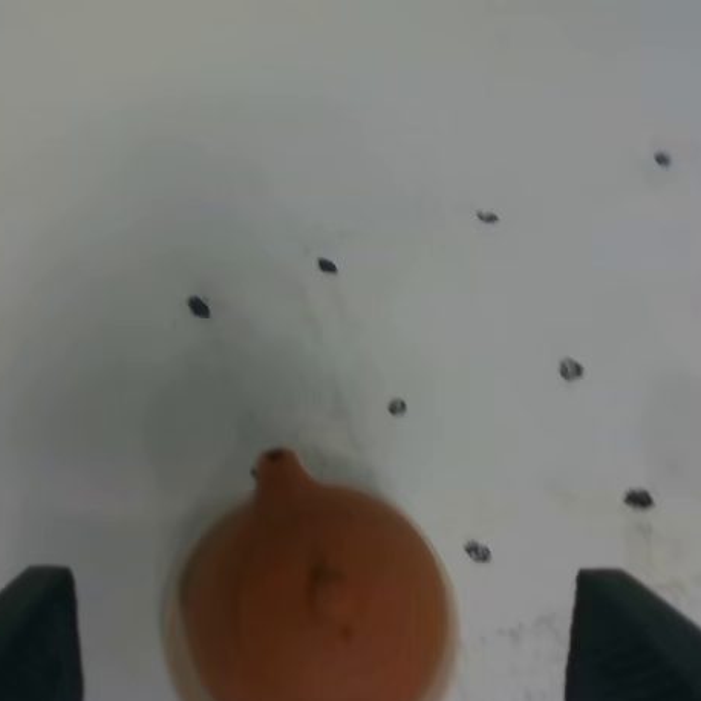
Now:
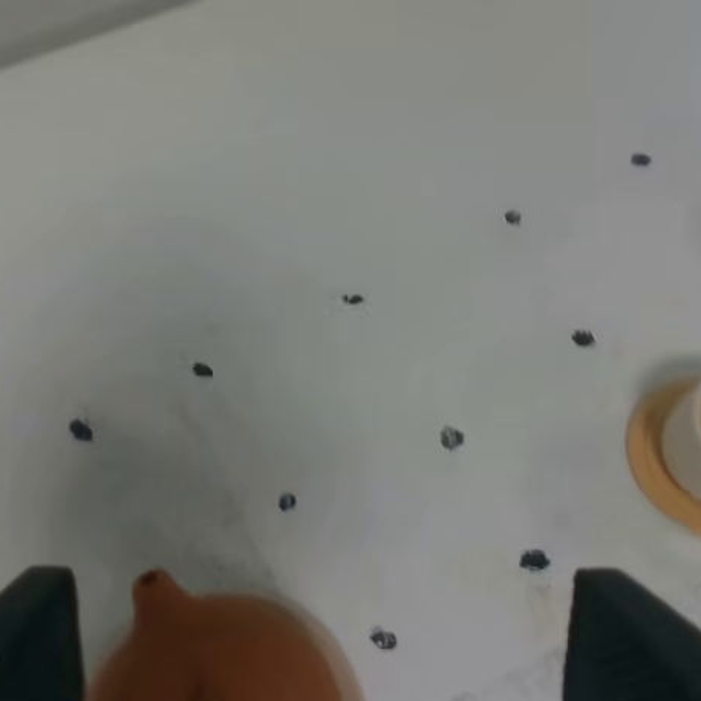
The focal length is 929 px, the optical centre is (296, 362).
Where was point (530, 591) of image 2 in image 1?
[630, 528]
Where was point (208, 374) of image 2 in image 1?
[333, 271]
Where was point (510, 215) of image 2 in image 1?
[660, 155]
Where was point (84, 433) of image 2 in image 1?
[202, 311]
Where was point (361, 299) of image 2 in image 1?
[496, 218]
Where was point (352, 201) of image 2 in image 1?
[497, 118]
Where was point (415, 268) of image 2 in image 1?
[554, 196]
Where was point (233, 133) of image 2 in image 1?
[383, 32]
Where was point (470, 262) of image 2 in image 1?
[611, 197]
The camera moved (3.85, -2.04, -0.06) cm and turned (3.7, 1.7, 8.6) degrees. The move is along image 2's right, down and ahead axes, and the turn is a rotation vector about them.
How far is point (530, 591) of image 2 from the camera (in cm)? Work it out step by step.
In image 1: (630, 528)
Lens distortion: small
Corrected for the turn = (630, 528) rotated by (-3.7, -1.7, -8.6) degrees = (629, 538)
Parallax in x = 629 - 530 = 99 px
Pixels from centre = 629 - 296 = 333 px
Depth = (focal length * move right - pixels from centre * move ahead) / parallax = (929 * 3.85 - 333 * (-0.06)) / 99 = (3576.65 - (-19.98)) / 99 = 3596.63 / 99 = 36.3 cm
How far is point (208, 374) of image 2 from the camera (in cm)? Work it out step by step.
In image 1: (333, 271)
Lens distortion: small
Corrected for the turn = (333, 271) rotated by (-3.7, -1.7, -8.6) degrees = (296, 329)
Parallax in x = 296 - 208 = 88 px
Pixels from centre = 296 - 296 = 0 px
Depth = (focal length * move right - pixels from centre * move ahead) / parallax = (929 * 3.85 - 0 * (-0.06)) / 88 = (3576.65 - 0) / 88 = 3576.65 / 88 = 40.6 cm
